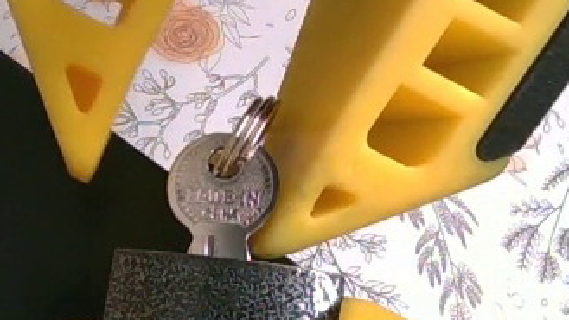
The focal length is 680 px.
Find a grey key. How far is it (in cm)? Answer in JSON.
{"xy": [220, 213], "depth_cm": 9.7}
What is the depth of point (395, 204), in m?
0.097
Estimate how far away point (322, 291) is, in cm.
8.8
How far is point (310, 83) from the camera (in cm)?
11.1
